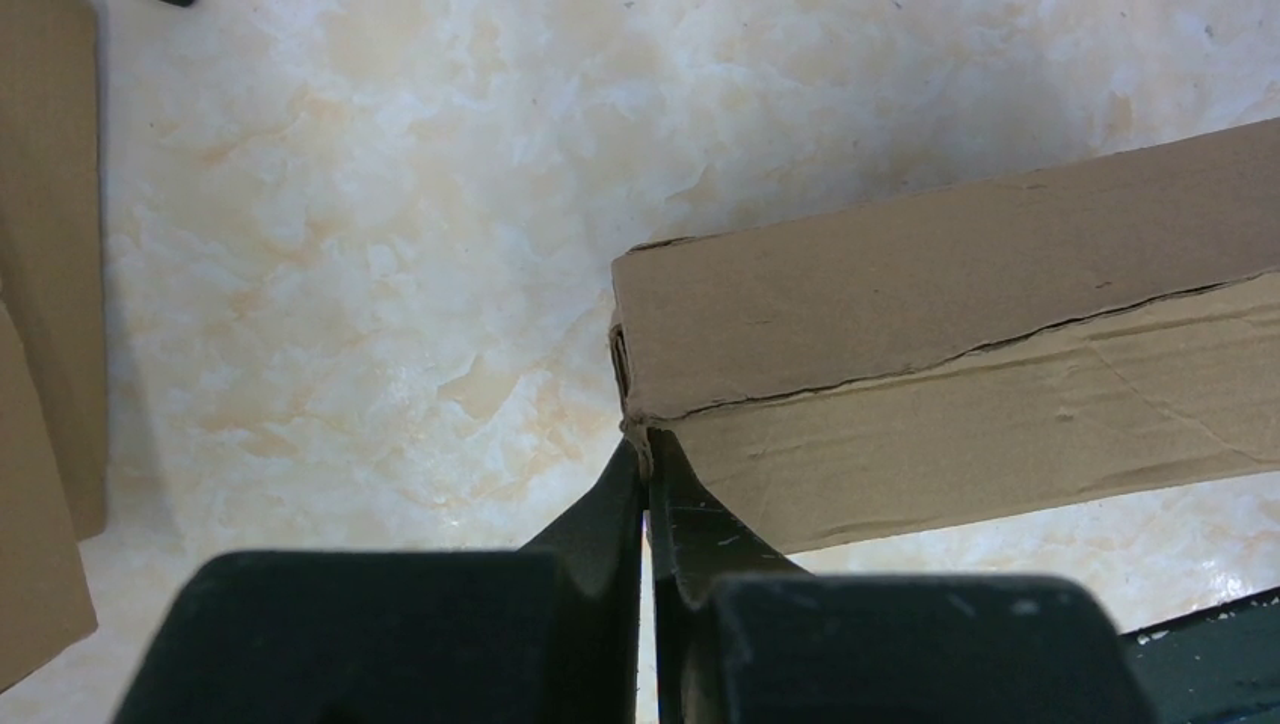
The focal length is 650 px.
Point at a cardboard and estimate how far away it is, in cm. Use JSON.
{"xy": [966, 353], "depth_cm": 15.0}
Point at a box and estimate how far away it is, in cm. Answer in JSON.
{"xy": [50, 257], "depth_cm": 28.8}
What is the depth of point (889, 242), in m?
0.172
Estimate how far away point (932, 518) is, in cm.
16.1
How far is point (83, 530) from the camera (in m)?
0.326
